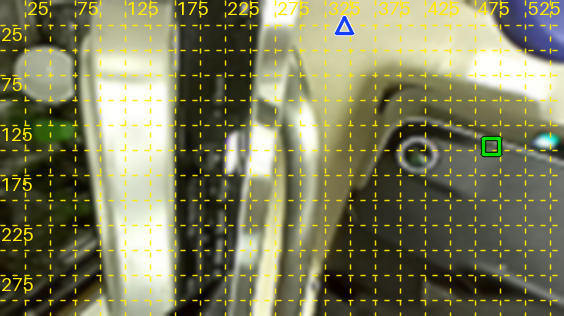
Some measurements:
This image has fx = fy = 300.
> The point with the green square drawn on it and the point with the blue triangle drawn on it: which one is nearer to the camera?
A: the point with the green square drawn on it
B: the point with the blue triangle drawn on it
A
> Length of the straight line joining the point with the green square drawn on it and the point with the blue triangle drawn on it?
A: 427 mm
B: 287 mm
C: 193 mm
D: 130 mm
A
